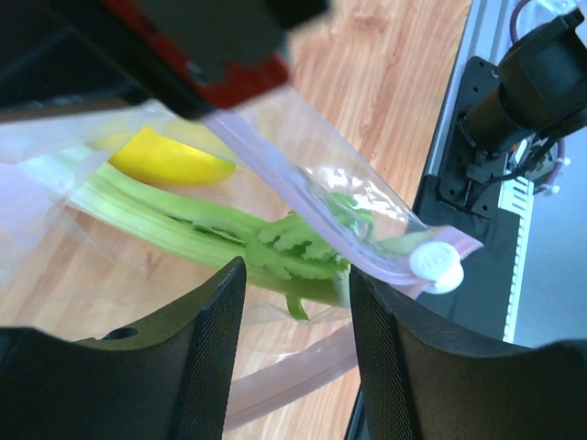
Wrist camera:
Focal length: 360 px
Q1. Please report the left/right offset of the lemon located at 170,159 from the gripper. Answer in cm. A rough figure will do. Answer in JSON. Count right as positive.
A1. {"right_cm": -10}

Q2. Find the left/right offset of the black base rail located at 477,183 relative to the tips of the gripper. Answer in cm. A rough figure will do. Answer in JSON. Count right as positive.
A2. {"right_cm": 19}

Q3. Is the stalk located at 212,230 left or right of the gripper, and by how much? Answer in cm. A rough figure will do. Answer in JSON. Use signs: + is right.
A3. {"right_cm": -5}

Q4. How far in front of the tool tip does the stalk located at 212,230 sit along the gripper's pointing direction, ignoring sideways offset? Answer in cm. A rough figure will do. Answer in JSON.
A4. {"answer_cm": 6}

